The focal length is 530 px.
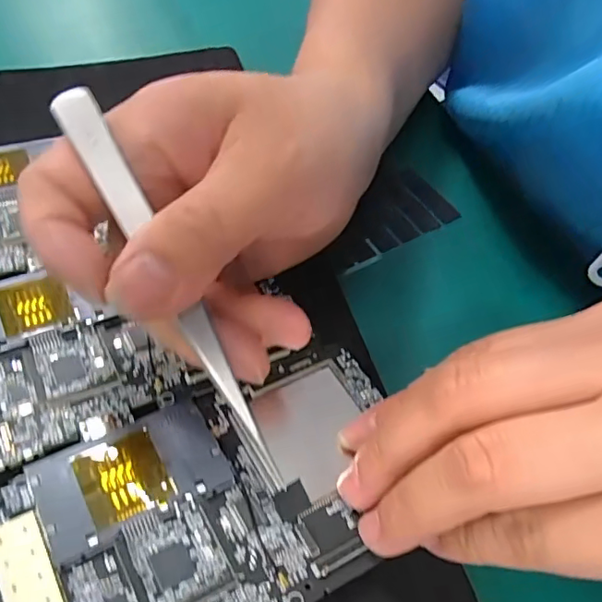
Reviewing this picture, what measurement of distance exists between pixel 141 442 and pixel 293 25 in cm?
45.1

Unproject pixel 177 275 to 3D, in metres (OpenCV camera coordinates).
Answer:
(-0.032, -0.006, 0.137)

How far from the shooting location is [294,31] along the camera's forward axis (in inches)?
20.19

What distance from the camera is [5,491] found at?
0.486ft

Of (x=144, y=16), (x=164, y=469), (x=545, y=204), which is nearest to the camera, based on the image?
(x=164, y=469)

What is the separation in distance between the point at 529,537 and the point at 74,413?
13.5cm

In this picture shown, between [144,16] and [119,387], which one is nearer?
[119,387]

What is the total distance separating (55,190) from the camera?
0.14 metres

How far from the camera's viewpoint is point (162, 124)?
150 millimetres

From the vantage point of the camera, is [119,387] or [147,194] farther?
[119,387]

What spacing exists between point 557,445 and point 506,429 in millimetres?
11

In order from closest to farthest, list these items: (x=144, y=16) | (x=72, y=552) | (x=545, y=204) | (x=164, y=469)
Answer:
(x=72, y=552), (x=164, y=469), (x=545, y=204), (x=144, y=16)

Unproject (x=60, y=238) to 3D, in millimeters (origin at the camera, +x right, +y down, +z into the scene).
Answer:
(-63, -16, 135)

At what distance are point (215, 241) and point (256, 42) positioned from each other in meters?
0.42

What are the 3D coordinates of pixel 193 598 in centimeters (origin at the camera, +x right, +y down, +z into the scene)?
(-3.0, 8.4, 13.9)

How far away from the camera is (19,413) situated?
16.3 centimetres

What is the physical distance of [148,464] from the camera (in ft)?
0.52

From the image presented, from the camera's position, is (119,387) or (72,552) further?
(119,387)

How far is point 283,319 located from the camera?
0.16 metres

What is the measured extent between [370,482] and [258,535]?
0.04m

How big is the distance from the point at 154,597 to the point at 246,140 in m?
0.13

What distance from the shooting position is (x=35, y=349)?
179 mm

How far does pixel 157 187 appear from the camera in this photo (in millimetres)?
155
